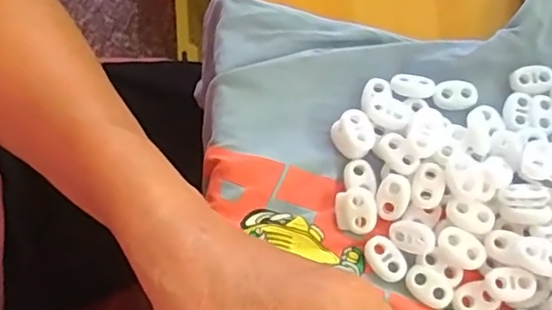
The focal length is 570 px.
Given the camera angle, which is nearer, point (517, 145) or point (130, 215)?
point (130, 215)

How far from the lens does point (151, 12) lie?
948 millimetres

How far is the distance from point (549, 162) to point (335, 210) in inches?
4.06

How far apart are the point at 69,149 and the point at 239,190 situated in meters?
0.08

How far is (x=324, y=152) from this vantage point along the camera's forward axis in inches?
11.42

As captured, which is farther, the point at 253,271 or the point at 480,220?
the point at 480,220

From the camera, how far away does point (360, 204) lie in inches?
10.65

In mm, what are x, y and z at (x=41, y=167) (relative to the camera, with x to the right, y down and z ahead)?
(-126, 6, 305)

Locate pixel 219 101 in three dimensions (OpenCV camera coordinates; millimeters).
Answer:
(-30, -29, 303)

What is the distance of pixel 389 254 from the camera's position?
266mm

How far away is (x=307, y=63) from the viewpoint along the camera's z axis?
0.30 meters

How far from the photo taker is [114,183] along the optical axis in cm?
24.1

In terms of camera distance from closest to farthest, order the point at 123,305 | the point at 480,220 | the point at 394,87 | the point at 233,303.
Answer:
the point at 233,303 < the point at 480,220 < the point at 394,87 < the point at 123,305

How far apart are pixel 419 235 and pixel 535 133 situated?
0.08m

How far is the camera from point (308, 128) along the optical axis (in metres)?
0.29

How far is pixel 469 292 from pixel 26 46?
0.25 m

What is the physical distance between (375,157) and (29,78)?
0.17 metres

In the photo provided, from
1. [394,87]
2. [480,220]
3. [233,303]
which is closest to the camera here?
[233,303]

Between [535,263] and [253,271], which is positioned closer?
[253,271]

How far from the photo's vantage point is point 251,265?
0.705 feet

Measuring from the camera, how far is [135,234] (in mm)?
232

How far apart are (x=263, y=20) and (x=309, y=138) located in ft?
0.24

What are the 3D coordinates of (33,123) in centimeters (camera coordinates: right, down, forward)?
(-11.9, -1.5, 27.9)
